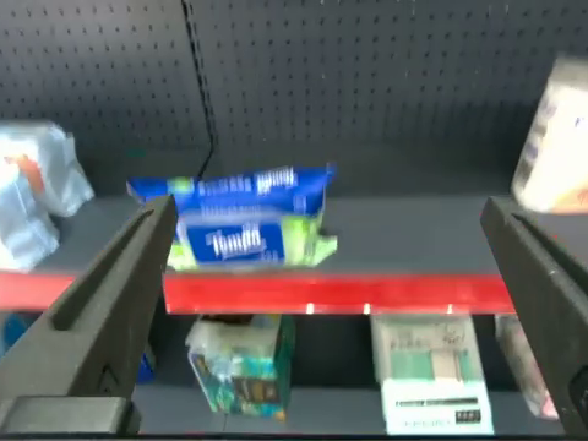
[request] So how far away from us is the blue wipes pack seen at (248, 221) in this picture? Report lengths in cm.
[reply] 40.3
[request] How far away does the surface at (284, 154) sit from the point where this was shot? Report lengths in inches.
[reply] 25.9
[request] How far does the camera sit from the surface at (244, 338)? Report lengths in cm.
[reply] 62.7
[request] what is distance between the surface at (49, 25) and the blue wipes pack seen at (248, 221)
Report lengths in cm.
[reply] 48.9
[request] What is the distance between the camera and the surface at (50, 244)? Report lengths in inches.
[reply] 19.6
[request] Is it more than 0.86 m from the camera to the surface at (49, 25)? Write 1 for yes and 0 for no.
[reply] 0
